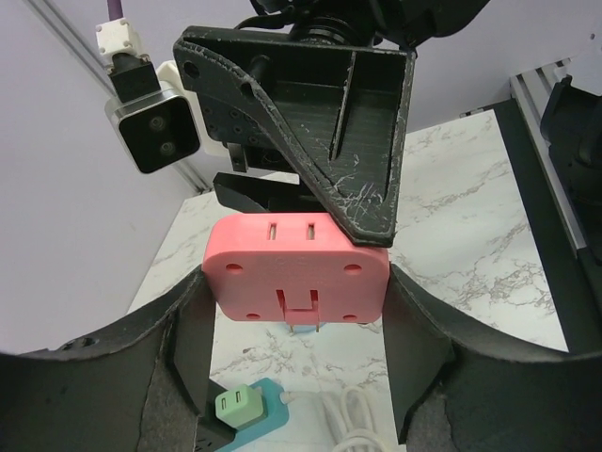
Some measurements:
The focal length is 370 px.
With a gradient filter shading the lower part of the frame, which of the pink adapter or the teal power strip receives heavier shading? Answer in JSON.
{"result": "the teal power strip"}
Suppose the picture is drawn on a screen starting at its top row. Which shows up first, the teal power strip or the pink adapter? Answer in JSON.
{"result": "the pink adapter"}
